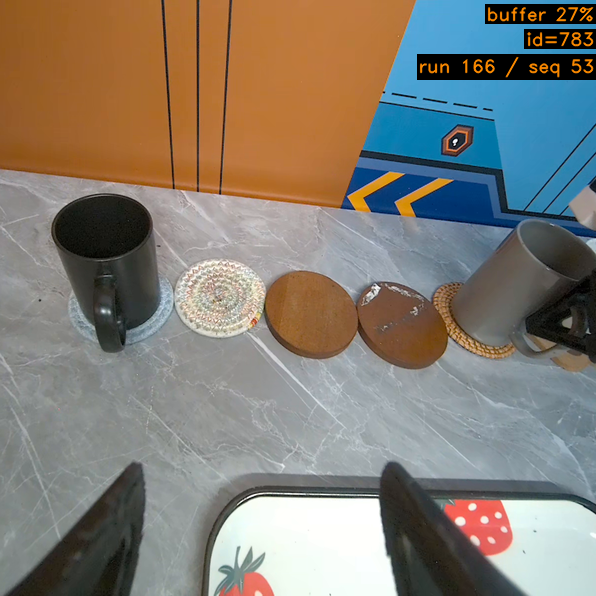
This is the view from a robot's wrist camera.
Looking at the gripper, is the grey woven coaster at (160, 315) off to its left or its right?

Left.

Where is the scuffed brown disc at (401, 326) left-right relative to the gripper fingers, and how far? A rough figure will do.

Right: 16 centimeters.

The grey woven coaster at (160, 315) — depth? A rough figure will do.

36 centimeters.

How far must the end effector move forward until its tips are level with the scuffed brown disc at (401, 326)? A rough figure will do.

27 centimeters.

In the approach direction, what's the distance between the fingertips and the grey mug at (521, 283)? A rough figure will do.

23 centimeters.

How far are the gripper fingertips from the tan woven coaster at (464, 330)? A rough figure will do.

38 centimeters.

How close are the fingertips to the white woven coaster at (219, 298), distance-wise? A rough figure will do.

29 centimeters.

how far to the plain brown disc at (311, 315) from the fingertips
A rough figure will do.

29 centimeters.

